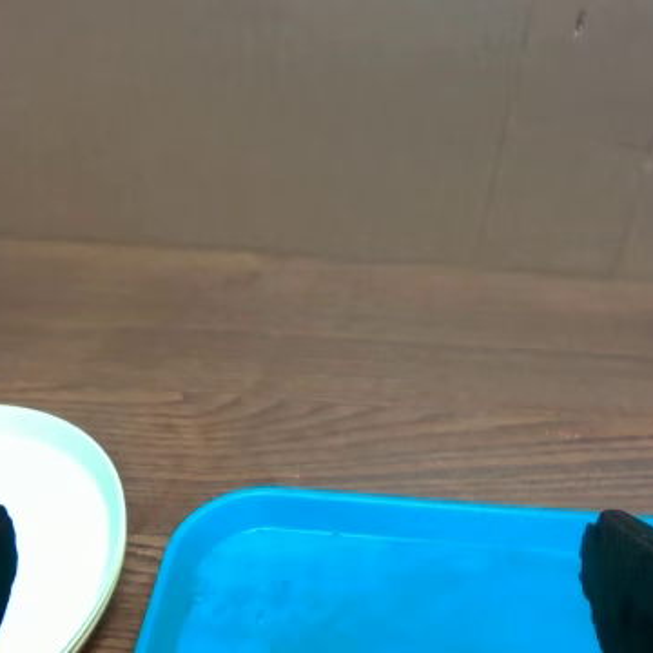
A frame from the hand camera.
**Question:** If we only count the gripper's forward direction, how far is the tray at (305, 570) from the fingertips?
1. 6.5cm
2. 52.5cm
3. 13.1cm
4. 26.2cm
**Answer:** 3. 13.1cm

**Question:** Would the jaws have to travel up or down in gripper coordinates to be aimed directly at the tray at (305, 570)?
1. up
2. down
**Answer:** 2. down

